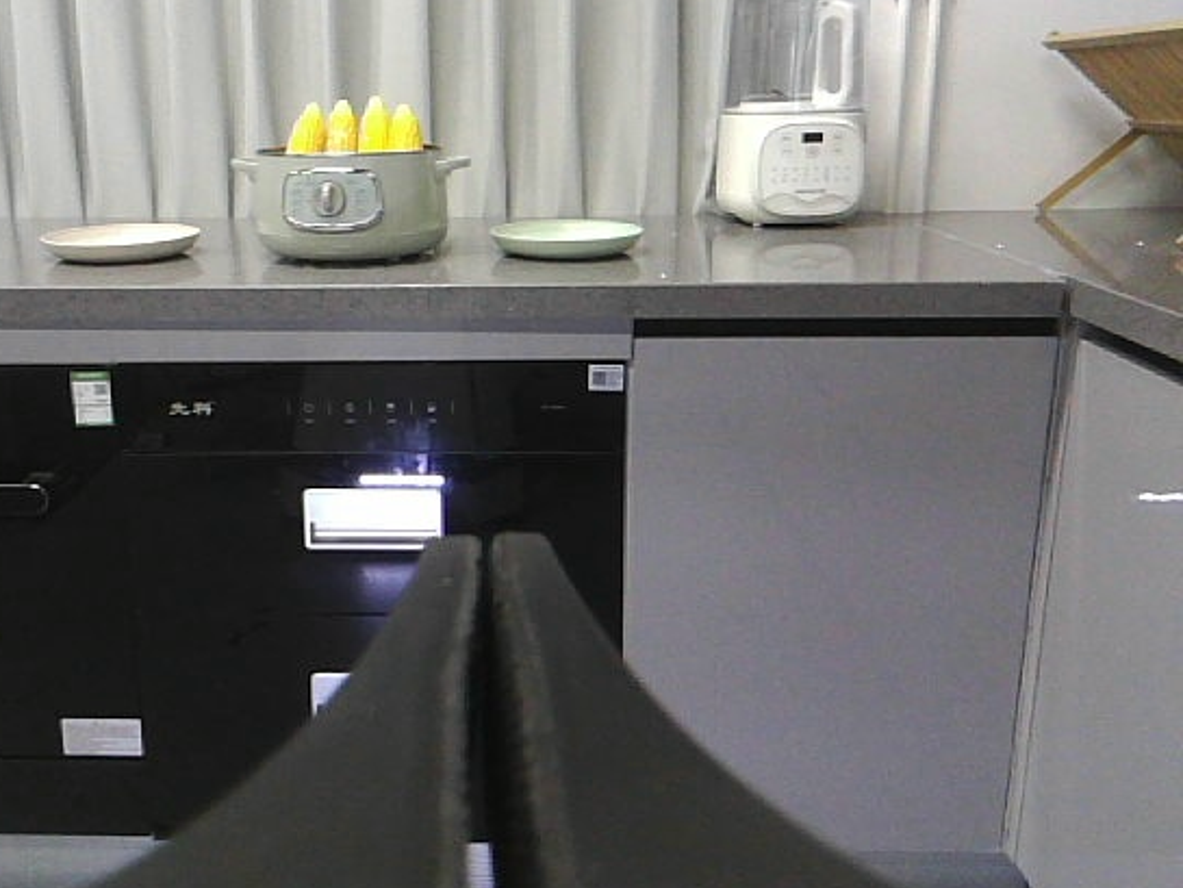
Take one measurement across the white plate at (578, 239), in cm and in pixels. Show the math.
Physical size ≈ 17.5 cm
Edge pixels: (495, 239), (637, 239)
Apparent size = 637 − 495 = 142 px
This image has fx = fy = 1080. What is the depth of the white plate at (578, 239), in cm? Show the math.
Distance = focal length × physical size / apparent size = 1080 × 17.5 / 142 = 133.1 cm
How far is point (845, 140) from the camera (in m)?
1.55
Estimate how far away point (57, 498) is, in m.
1.27
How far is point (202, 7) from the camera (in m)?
1.75
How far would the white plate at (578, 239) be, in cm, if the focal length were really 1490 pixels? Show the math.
Distance = focal length × physical size / apparent size = 1490 × 17.5 / 142 = 183.6 cm
